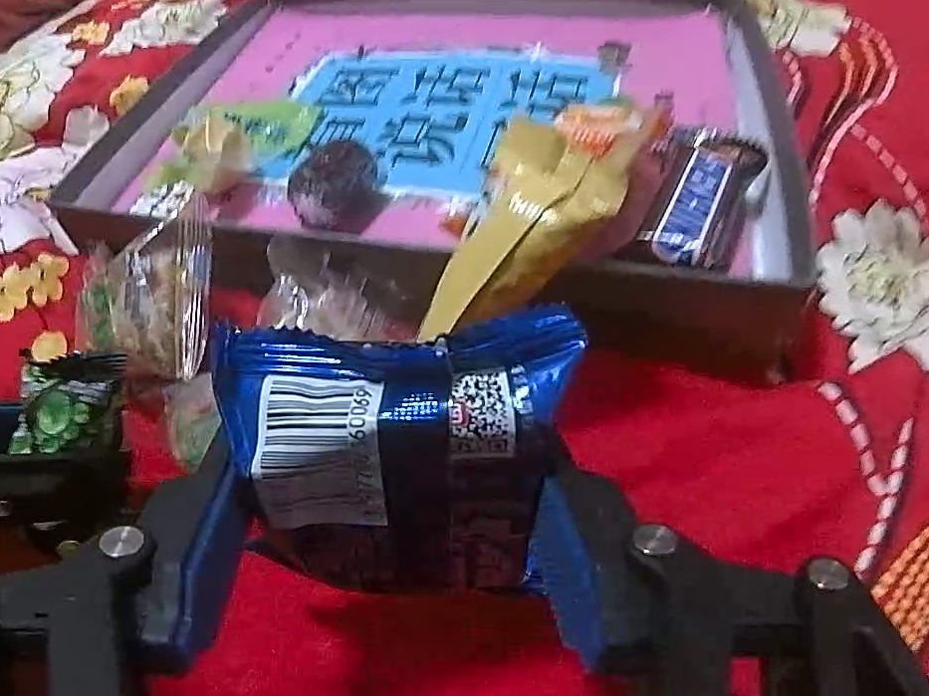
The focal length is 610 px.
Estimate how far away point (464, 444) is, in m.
0.09
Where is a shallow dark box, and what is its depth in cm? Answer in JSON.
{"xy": [704, 321], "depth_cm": 16.2}
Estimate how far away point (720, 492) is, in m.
0.13
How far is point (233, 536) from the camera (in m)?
0.09
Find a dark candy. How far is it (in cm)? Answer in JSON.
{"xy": [334, 190], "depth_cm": 22.3}
